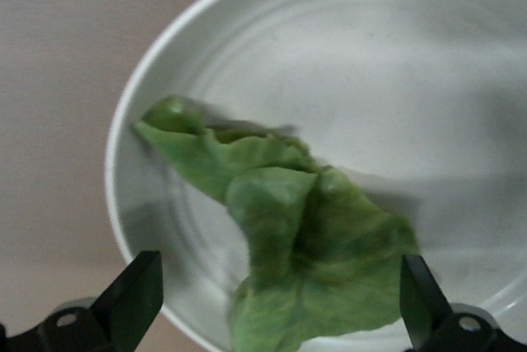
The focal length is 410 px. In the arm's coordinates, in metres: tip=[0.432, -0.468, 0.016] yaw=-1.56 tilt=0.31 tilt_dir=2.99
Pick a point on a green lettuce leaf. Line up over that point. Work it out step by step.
Green lettuce leaf: pixel (326, 249)
Spot straight below the gripper: (282, 274)
Gap right in the picture ≈ 0.018 m
Gap up in the picture ≈ 0.009 m
Picture right, in the arm's axes = (cos(yaw), sin(yaw)) = (cos(-1.56), sin(-1.56)) = (0.011, -1.000)
Picture up, in the arm's axes = (-sin(yaw), cos(yaw)) = (1.000, 0.011)
Move = gap right × picture right + gap up × picture up = 0.018 × (0.011, -1.000) + 0.009 × (1.000, 0.011) = (0.009, -0.018) m
Goal = tip + move = (0.432, -0.468) + (0.009, -0.018) = (0.441, -0.486) m
Distance to move = √(0.009² + (-0.018)²) = 0.02012 m
Lined up before moving (within 0.02 m)? 0.02012 ≥ 0.02, so no
